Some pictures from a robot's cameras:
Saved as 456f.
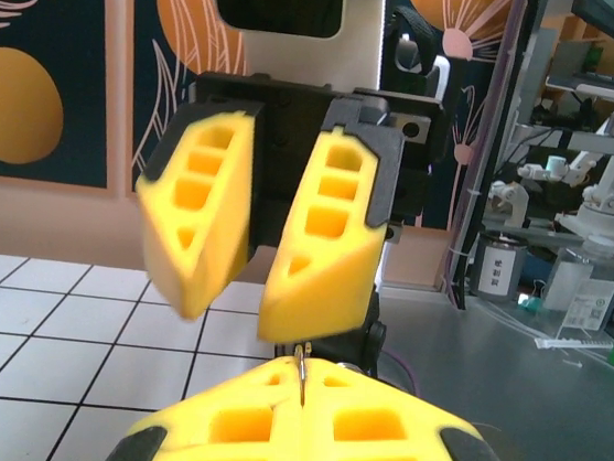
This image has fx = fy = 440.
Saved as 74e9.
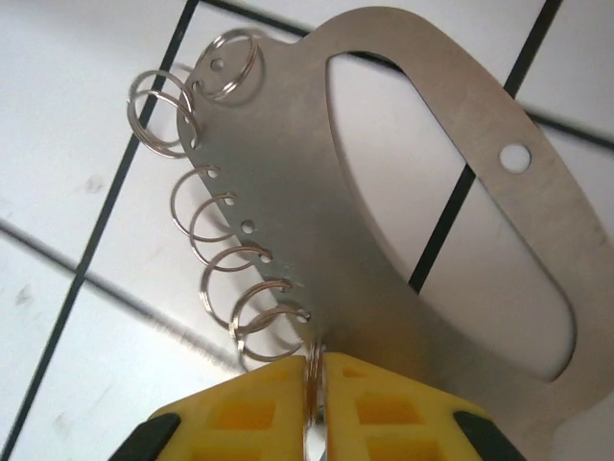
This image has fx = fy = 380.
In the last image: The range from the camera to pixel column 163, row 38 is 12.2 cm.
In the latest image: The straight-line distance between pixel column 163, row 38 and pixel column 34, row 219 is 7.8 cm.
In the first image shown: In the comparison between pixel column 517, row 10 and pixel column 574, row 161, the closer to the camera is pixel column 517, row 10.
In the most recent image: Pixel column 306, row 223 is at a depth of 11.2 cm.
